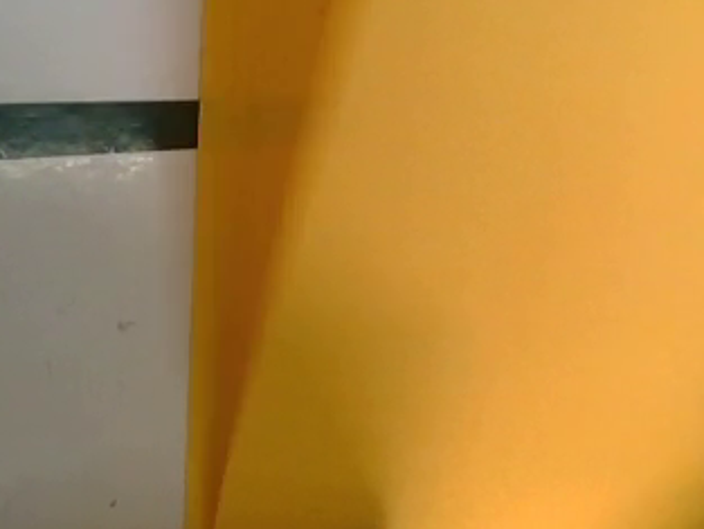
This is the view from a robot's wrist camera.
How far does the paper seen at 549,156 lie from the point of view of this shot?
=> 0.100 m.
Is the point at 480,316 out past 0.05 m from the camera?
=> Yes.
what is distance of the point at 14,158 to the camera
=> 0.066 m.
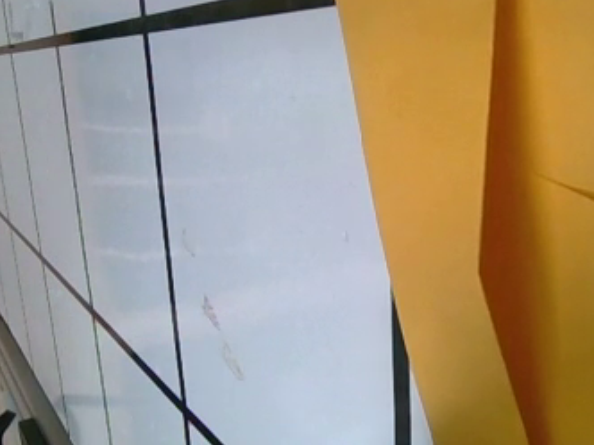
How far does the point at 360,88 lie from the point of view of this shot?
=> 0.087 m.
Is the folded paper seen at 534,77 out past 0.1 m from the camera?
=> No.
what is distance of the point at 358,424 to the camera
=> 0.114 m.
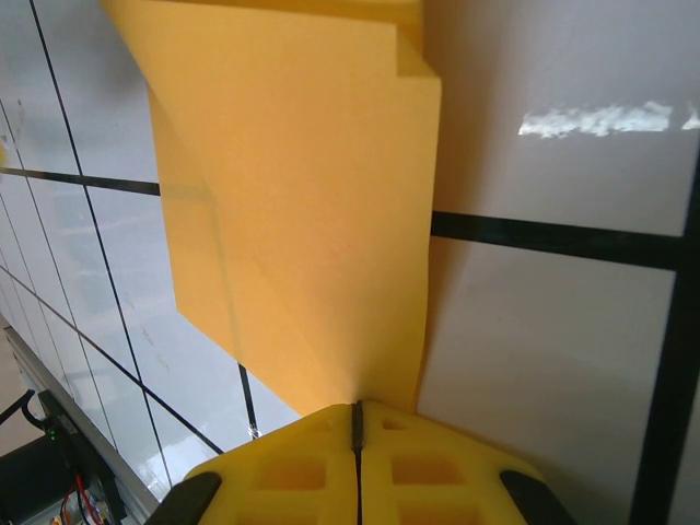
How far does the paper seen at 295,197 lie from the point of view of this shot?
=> 0.084 m.
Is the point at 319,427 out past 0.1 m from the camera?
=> No.
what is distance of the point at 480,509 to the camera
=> 0.056 m.
